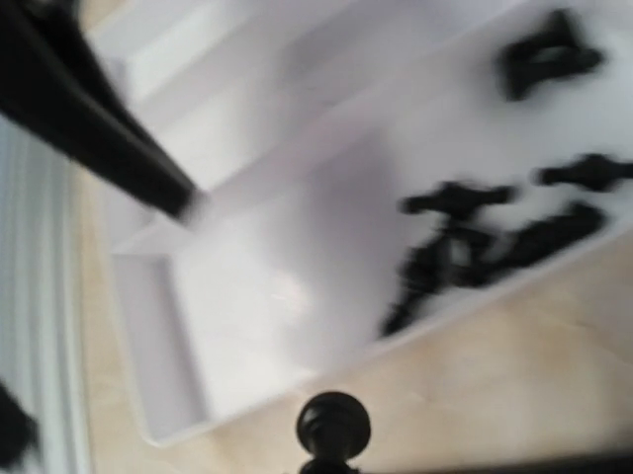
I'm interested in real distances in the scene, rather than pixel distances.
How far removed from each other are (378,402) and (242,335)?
0.074 metres

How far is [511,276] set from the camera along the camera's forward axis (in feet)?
0.620

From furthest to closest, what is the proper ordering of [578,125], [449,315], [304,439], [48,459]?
[48,459]
[578,125]
[449,315]
[304,439]

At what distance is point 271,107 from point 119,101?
16.7 centimetres

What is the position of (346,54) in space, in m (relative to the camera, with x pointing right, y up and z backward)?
(0.018, 0.096, -0.256)

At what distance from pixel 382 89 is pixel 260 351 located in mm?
132

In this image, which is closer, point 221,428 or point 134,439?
point 221,428

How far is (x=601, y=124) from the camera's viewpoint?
0.191m

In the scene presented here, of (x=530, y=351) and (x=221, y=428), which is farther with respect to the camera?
(x=221, y=428)

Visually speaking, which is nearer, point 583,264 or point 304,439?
point 304,439

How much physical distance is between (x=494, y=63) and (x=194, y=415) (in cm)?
22.2

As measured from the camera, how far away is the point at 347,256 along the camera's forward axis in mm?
229

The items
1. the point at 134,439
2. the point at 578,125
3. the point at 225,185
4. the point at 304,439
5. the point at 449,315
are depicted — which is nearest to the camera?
the point at 304,439

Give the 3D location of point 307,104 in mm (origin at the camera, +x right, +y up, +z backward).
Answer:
(-2, 70, -259)

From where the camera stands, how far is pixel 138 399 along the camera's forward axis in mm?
219

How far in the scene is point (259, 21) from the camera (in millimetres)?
256

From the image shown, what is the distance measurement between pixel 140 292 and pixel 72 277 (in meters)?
0.084

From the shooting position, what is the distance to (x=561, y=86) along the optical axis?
20.2 cm

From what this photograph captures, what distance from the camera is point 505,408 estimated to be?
0.187 meters

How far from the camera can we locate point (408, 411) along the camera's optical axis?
7.99 inches

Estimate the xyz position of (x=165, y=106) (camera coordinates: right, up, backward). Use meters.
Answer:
(-0.085, 0.077, -0.284)

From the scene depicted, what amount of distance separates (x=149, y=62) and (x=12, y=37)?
0.271 m

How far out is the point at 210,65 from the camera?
0.885 ft
